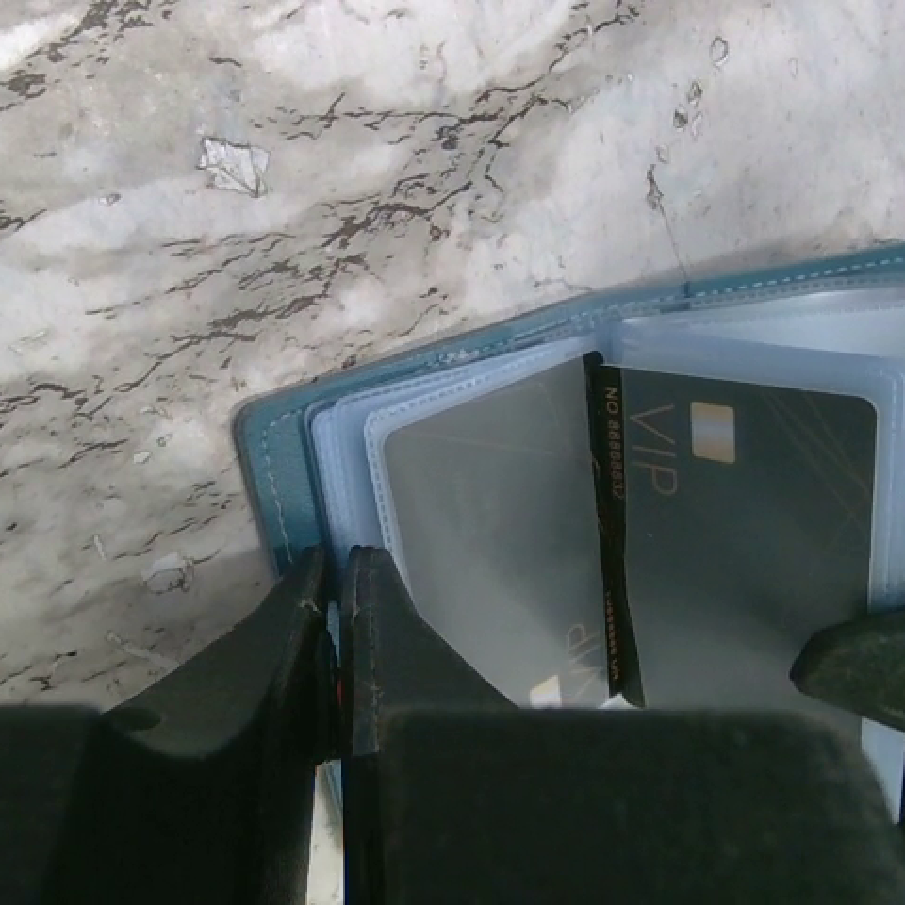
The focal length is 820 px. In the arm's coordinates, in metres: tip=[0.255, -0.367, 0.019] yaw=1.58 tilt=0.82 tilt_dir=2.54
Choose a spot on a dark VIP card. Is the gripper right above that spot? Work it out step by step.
Dark VIP card: pixel (745, 457)
Where the gripper would land: (318, 551)
Offset right in the image: about 0.062 m
Offset up in the image: about 0.019 m
Image right, in the arm's axes = (cos(yaw), sin(yaw)) = (cos(1.58), sin(1.58)) = (-0.009, 1.000)
Image up, in the arm's axes = (-sin(yaw), cos(yaw)) = (-1.000, -0.009)
Move = offset right * image right + offset up * image up = 0.062 * (-0.009, 1.000) + 0.019 * (-1.000, -0.009) = (-0.020, 0.062) m
New position = tip + move = (0.255, -0.367) + (-0.020, 0.062) = (0.235, -0.305) m
Length of the move = sqrt((-0.020)^2 + 0.062^2) = 0.065 m
Lined up (within 0.02 m)? 0.065 >= 0.02, so no
